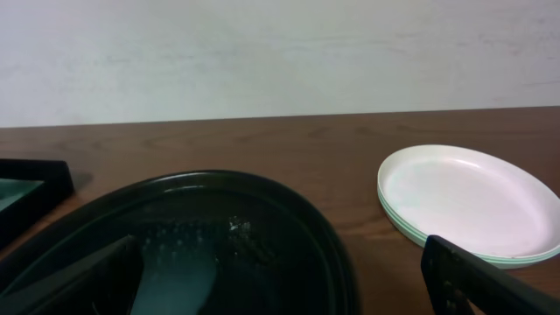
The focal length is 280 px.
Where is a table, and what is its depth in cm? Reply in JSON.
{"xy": [341, 157], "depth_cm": 45.3}
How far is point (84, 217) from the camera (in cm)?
35.7
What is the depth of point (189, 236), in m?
0.329
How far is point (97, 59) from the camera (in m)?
0.590
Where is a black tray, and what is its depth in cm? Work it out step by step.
Pixel: (262, 218)
Edge pixels: (24, 243), (339, 242)
Size in the image = sqrt((339 - 24)**2 + (243 - 242)**2) = 315 px
True size ~ 35.3 cm
Depth = focal length * true size / size in the image = 280 * 35.3 / 315 = 31.4 cm
